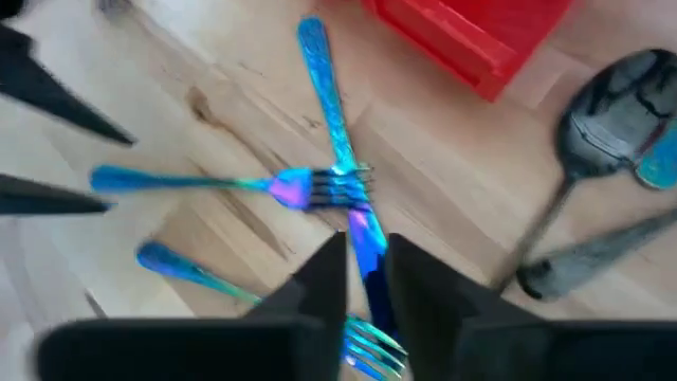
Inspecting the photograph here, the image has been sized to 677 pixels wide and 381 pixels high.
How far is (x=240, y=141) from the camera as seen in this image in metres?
0.23

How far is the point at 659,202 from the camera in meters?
0.18

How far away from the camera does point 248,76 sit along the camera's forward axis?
0.24m

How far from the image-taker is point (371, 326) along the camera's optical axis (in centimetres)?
18.9

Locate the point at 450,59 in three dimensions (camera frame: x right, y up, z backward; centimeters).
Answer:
(5.9, 6.8, -18.0)

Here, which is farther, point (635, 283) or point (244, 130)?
point (244, 130)

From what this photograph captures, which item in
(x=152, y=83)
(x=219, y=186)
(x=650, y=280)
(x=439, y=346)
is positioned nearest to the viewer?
(x=439, y=346)

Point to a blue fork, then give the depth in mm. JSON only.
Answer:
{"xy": [336, 118], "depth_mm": 220}

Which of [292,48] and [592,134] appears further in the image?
[292,48]

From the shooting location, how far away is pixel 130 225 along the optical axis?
234 mm

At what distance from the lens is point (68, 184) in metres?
0.25

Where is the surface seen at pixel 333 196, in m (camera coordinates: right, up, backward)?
(-0.003, -0.004, -0.208)

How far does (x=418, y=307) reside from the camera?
0.07 m

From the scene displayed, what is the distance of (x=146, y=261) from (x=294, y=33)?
0.19 meters

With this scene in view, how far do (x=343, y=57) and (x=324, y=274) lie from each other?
0.19 m

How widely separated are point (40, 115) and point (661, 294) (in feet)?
1.39

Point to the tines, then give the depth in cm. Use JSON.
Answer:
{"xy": [372, 347], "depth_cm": 18.6}

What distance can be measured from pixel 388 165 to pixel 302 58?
0.10 m

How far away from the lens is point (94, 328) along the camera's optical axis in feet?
0.11
